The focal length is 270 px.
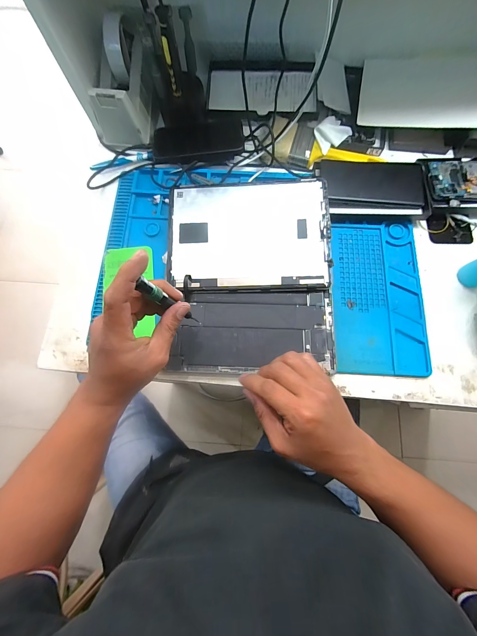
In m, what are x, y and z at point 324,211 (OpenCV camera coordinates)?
(0.129, -0.160, 0.404)

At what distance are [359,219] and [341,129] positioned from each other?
0.580 ft

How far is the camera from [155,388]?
1065mm

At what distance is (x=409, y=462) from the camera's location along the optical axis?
1.023 metres

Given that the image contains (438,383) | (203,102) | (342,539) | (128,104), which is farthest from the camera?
(203,102)

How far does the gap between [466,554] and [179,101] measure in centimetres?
68.5

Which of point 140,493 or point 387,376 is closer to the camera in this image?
point 387,376

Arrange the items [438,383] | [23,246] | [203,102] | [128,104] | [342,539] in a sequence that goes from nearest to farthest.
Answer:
[342,539], [438,383], [128,104], [203,102], [23,246]

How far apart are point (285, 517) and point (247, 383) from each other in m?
0.134

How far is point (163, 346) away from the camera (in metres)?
0.296

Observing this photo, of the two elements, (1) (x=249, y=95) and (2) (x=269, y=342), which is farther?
(1) (x=249, y=95)

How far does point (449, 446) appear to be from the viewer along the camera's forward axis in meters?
1.119

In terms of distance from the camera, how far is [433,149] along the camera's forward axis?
47.6cm

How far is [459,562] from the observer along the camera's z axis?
27.3 centimetres

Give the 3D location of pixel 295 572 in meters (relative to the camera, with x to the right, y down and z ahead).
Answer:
(0.044, 0.200, 0.211)

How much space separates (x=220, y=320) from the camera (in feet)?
1.265

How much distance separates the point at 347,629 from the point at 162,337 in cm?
26.7

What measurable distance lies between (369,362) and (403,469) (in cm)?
12.9

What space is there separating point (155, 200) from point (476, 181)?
0.520 m

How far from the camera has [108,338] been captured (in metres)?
0.252

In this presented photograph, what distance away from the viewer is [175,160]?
0.449 metres

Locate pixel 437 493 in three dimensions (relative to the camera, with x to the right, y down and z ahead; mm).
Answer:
(223, 196, 300)
